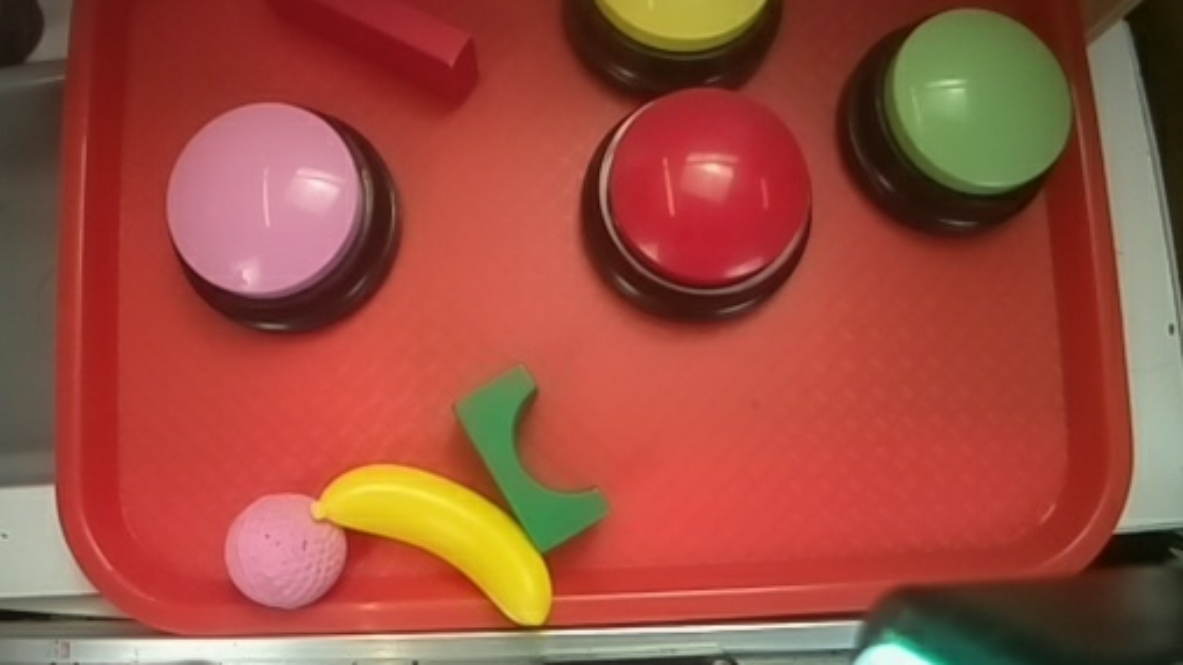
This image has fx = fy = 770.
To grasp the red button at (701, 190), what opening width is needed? 7.7 cm
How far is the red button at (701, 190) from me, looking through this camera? 27.4 cm
